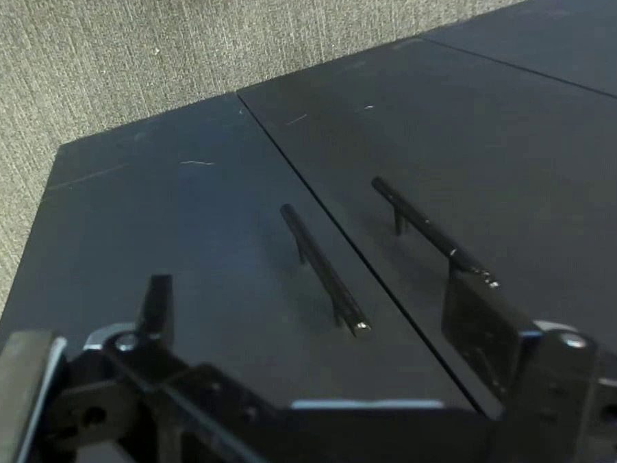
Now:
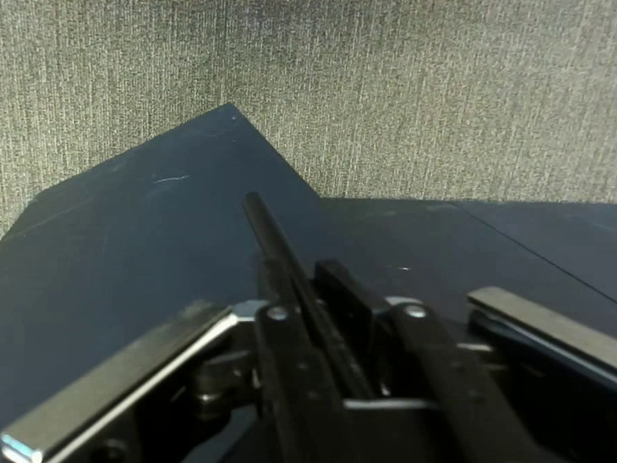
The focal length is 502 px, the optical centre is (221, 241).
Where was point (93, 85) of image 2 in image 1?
[72, 37]
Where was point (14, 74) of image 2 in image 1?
[3, 50]
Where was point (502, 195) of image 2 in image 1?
[471, 12]
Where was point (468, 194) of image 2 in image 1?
[437, 22]
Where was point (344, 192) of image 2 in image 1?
[321, 59]
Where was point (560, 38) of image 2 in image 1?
out of view
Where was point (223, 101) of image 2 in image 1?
[187, 12]
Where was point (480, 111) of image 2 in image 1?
out of view
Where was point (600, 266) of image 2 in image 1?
[546, 51]
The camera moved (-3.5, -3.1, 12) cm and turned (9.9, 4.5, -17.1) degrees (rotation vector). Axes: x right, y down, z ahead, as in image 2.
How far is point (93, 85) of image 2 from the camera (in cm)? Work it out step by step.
Match in image 1: (72, 37)
Lens distortion: small
With the camera's turn undone = (72, 37) rotated by (-9.9, -4.5, 17.1) degrees = (91, 90)
Disparity in y = 90 − 85 = 5 px, too small to triangulate
Depth by eye ≈ 77.4 cm
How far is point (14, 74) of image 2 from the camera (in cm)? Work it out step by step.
Match in image 1: (3, 50)
Lens distortion: small
With the camera's turn undone = (3, 50) rotated by (-9.9, -4.5, 17.1) degrees = (22, 80)
Disparity in x = 22 − 14 = 8 px, too small to triangulate
Depth by eye ≈ 75.6 cm
